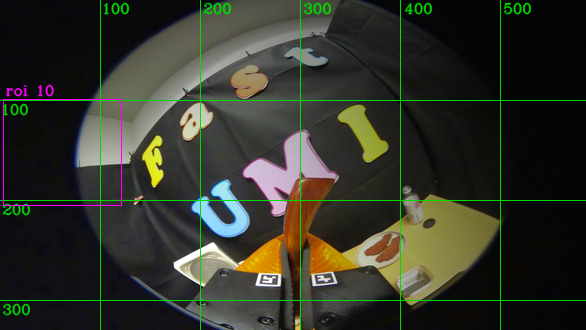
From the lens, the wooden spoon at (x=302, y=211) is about 0.100 metres away.
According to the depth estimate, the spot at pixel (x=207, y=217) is 0.657 metres from the camera.
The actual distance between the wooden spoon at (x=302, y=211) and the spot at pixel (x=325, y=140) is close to 0.593 metres.
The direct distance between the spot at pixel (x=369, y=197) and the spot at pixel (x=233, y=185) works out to 0.661 metres.
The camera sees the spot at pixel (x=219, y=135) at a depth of 0.676 metres.
